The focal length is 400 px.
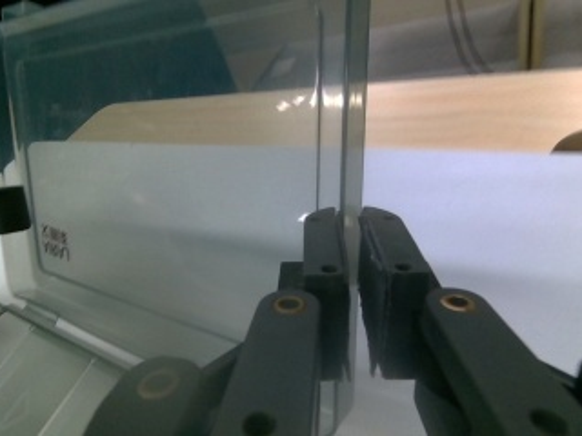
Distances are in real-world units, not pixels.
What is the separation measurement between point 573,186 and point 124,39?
0.206 m

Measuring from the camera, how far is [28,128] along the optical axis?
20.1 cm

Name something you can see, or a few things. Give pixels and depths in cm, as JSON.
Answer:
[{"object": "lid", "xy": [175, 182], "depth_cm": 17.3}]

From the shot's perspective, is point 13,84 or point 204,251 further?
point 13,84

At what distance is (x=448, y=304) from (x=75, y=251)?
7.78 inches

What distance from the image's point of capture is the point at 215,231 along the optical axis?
0.167 m

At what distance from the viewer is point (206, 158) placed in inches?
6.47

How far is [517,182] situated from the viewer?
0.600 feet

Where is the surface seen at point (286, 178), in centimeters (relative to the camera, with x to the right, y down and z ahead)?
(-0.1, -1.4, 14.2)

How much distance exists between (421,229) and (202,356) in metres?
0.113

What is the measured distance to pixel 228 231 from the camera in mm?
164

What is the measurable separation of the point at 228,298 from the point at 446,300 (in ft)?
0.369

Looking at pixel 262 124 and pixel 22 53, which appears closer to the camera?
pixel 262 124

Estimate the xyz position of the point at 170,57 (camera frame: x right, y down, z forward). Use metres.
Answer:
(-0.049, -0.065, 0.163)

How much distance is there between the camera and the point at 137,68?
171mm

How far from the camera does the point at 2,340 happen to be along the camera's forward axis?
191mm

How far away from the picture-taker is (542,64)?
125.4 cm

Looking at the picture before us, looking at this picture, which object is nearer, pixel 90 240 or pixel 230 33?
pixel 230 33
